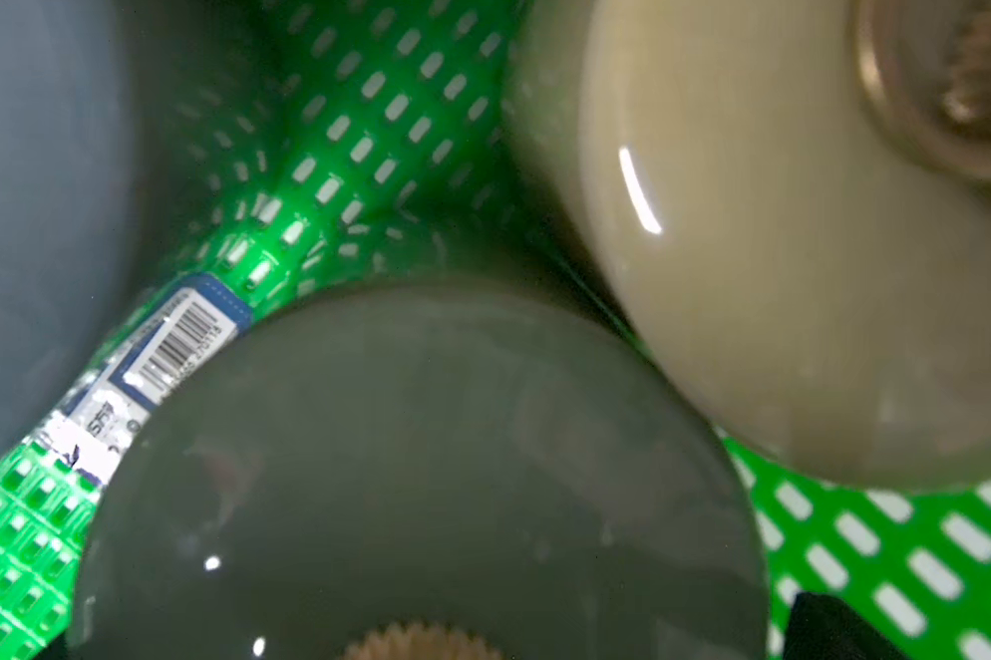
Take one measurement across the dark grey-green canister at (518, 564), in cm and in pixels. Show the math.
Actual span ≈ 6.6 cm
Endpoints: (82, 564), (764, 564)
Span in the image = 764 - 82 = 682 px
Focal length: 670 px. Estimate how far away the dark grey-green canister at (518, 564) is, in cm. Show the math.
Distance = focal length · actual span / span in the image = 670 · 6.6 / 682 = 6.5 cm
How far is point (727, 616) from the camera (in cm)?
6.3
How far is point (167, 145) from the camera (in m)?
0.065
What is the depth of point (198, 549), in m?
0.062
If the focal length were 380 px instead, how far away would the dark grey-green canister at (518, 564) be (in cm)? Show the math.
Distance = focal length · actual span / span in the image = 380 · 6.6 / 682 = 3.7 cm
